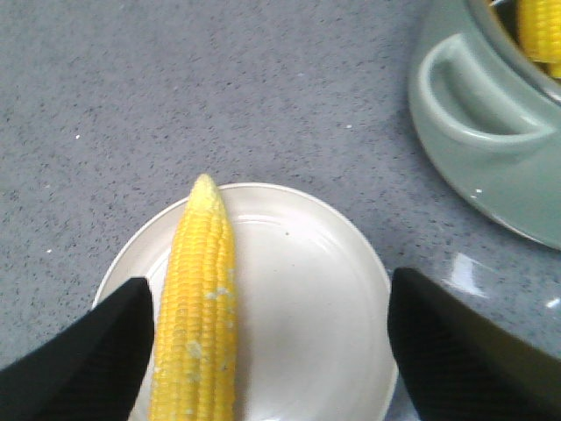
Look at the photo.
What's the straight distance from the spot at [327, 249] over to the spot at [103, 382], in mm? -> 223mm
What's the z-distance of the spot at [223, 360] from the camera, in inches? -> 9.6in
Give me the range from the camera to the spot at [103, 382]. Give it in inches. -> 3.4in
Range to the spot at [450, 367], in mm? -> 86mm
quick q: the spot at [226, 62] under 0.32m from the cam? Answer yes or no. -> no
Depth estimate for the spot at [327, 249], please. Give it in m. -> 0.297m
